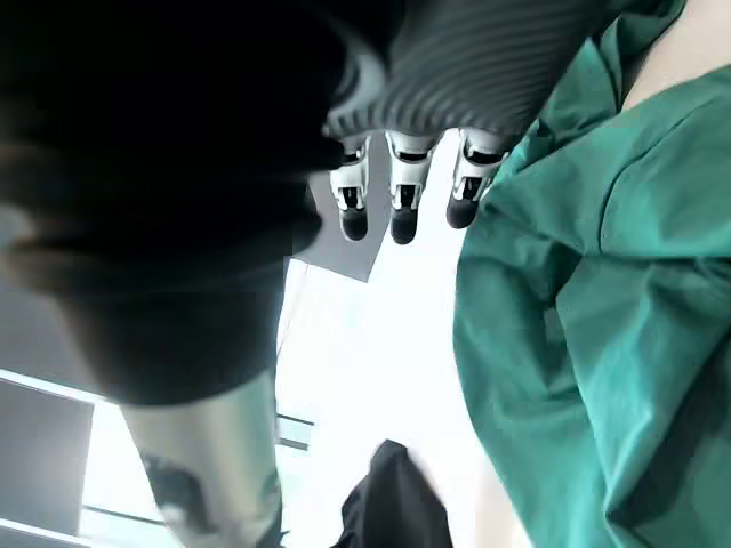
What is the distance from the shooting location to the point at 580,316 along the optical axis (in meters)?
0.161

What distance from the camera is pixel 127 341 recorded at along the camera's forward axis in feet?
0.198

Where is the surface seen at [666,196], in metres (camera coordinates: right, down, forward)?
(0.120, -0.035, 0.132)

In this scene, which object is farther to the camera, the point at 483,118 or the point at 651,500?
the point at 651,500

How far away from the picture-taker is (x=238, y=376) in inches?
2.77

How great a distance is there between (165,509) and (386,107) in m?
0.104

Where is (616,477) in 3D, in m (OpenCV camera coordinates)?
(0.094, 0.069, 0.124)

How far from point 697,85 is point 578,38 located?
0.130 m

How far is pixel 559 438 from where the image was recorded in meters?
0.166

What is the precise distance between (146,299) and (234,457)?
0.137ft

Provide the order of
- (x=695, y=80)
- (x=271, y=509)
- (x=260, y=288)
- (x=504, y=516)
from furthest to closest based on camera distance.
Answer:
(x=504, y=516) > (x=695, y=80) > (x=271, y=509) > (x=260, y=288)

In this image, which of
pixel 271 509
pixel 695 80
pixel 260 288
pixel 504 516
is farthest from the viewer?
pixel 504 516

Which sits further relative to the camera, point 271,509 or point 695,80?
point 695,80

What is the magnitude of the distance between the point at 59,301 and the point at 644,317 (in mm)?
178

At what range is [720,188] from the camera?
120 millimetres

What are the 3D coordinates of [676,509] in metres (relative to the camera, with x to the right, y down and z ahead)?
(0.109, 0.075, 0.114)

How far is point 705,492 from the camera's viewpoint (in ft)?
0.361

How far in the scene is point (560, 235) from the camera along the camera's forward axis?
180 millimetres

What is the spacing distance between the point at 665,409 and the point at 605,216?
0.280 feet

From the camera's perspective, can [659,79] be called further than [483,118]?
Yes

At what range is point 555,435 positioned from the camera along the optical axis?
16.8cm

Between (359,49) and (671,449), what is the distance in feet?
0.526

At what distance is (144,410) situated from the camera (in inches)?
2.63
